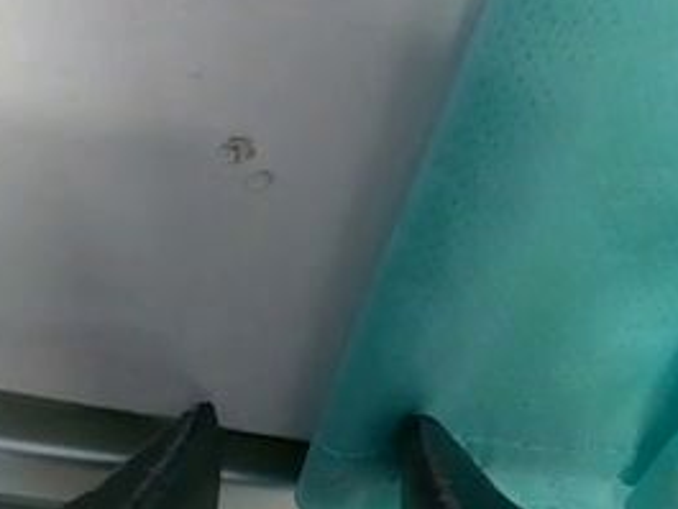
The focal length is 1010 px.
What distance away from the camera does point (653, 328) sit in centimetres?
14.8

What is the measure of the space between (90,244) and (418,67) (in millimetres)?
46

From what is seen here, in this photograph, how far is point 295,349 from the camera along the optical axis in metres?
0.142

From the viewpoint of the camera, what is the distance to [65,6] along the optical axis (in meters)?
0.107

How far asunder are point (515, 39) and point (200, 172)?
0.040m

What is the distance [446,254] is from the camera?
133mm

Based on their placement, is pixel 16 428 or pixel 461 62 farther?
pixel 16 428

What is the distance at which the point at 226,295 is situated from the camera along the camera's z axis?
5.29 inches

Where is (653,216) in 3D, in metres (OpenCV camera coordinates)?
(0.043, -0.005, 0.136)

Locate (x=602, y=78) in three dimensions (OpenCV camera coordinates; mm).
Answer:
(32, -21, 122)

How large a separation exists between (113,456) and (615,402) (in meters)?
0.077

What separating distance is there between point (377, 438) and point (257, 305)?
0.097 ft

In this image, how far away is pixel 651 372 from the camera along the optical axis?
15.2 centimetres

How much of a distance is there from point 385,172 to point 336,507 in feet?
0.191

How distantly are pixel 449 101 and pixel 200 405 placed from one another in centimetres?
5.6

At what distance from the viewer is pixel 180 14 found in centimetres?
11.0

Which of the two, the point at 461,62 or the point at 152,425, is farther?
the point at 152,425

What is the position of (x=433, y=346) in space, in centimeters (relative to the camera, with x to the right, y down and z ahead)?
(1.3, 1.3, 14.1)

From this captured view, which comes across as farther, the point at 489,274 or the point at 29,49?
the point at 489,274

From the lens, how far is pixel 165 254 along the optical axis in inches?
5.07

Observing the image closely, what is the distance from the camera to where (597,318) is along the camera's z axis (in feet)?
0.476
